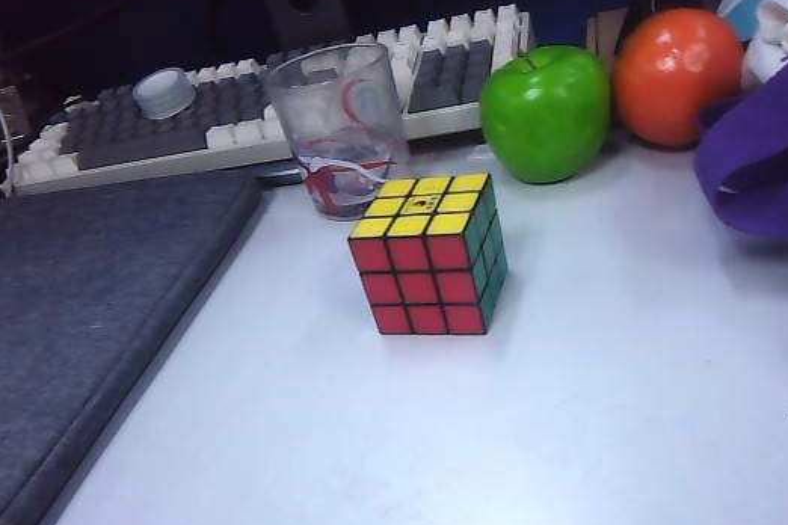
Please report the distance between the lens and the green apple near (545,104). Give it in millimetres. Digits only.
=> 398
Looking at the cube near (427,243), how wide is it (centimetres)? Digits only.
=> 7.7
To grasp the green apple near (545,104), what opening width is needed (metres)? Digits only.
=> 0.076
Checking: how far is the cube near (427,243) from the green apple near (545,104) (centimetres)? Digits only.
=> 14.5
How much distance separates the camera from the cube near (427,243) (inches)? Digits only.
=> 12.1
